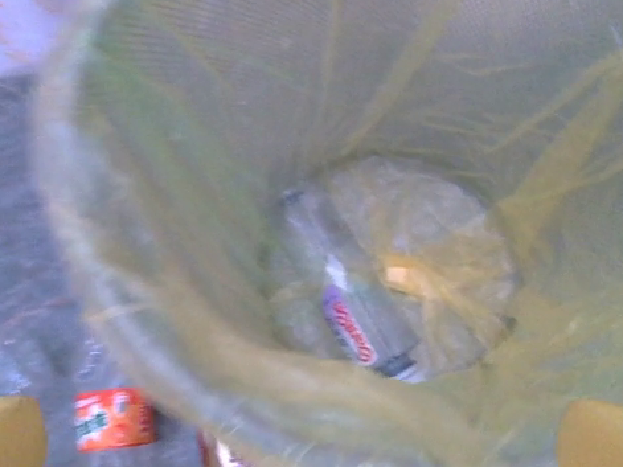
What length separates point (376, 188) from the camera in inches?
18.18

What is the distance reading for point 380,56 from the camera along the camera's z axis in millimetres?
344

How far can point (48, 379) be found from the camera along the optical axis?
44.0cm

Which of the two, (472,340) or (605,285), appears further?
(472,340)

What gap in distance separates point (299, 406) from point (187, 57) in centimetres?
18.2

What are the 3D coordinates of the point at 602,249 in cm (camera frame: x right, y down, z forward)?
(15.8, 0.9, 28.2)

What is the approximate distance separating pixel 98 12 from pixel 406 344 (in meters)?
0.294

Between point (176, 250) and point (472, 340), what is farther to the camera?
point (472, 340)

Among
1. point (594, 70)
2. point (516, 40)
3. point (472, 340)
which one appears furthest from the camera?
point (472, 340)

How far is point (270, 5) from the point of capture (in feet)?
0.919

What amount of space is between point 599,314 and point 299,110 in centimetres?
23.1

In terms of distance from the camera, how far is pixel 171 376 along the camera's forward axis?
148 mm

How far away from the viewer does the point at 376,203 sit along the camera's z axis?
45.7 centimetres

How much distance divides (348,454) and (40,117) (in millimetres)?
151

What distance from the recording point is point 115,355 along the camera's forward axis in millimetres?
153

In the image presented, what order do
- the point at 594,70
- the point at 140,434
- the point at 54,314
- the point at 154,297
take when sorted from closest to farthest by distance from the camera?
1. the point at 154,297
2. the point at 594,70
3. the point at 140,434
4. the point at 54,314

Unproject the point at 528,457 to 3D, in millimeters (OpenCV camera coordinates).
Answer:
(55, 57, 132)

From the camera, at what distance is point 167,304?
6.40 inches

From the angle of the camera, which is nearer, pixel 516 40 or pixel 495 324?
pixel 516 40

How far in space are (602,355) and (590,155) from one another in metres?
0.134

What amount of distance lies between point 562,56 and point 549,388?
0.584ft

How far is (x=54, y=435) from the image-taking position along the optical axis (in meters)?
0.424

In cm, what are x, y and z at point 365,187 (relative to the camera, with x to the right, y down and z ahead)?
(4.8, -4.1, 46.1)
